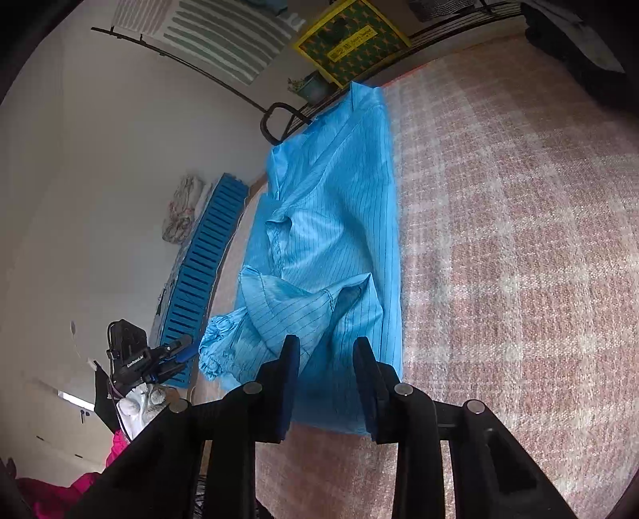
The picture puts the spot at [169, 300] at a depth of 1.51 m.
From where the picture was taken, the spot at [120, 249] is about 1.86 m away.
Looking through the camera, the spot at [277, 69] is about 0.95 m away.
